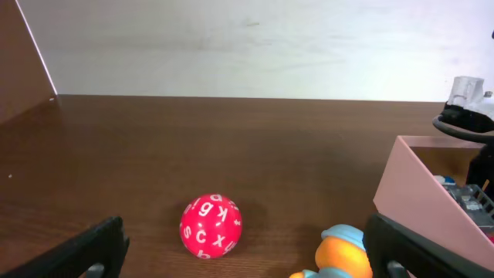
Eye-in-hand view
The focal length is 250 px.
Query: How wide does the ball at <211, 218> measure in cm? No need to be exact. Just the number.
Result: 6
